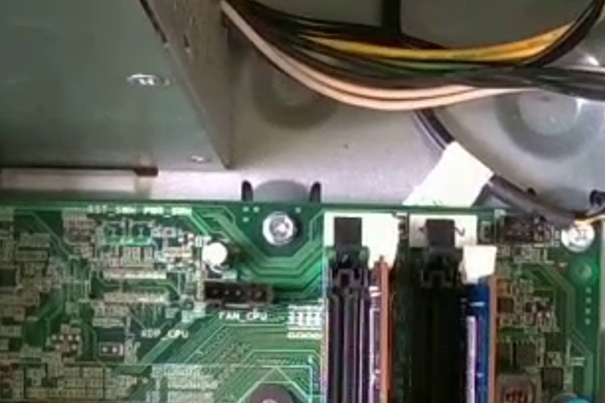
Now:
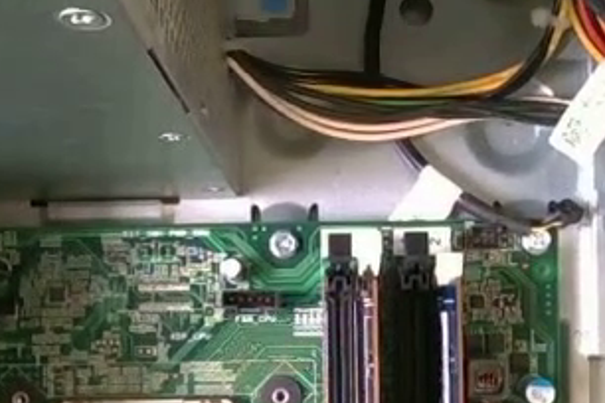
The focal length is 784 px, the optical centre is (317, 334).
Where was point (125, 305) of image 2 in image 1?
[87, 293]
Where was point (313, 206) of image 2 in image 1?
[315, 185]
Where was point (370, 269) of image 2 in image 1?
[383, 261]
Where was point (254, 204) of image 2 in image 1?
[245, 180]
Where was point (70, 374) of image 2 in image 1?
[19, 374]
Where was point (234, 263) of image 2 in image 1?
[219, 249]
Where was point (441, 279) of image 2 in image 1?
[468, 277]
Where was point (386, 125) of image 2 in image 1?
[406, 91]
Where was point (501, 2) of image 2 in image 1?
out of view
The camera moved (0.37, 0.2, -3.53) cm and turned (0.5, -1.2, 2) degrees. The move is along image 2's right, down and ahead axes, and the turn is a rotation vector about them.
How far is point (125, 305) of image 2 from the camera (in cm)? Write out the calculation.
Match in image 1: (87, 293)
Lens distortion: small
Corrected for the turn = (87, 293) rotated by (-0.5, 1.2, -2) degrees = (104, 308)
Disparity in x = 104 − 125 = -21 px
Pixels from centre = 104 − 317 = -213 px
Depth = (focal length × move right − pixels from centre × move ahead) ÷ disparity = (784 × 0.37 − (-213) × (-3.53)) ÷ (-21) = (290.08 − 751.89) ÷ (-21) = -461.81 ÷ (-21) = 22.0 cm
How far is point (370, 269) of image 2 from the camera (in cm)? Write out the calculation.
Match in image 1: (383, 261)
Lens distortion: small
Corrected for the turn = (383, 261) rotated by (-0.5, 1.2, -2) degrees = (397, 265)
Disparity in x = 397 − 370 = 27 px
Pixels from centre = 397 − 317 = 80 px
Depth = (focal length × move right − pixels from centre × move ahead) ÷ disparity = (784 × 0.37 − 80 × (-3.53)) ÷ 27 = (290.08 − (-282.4)) ÷ 27 = 572.48 ÷ 27 = 21.2 cm
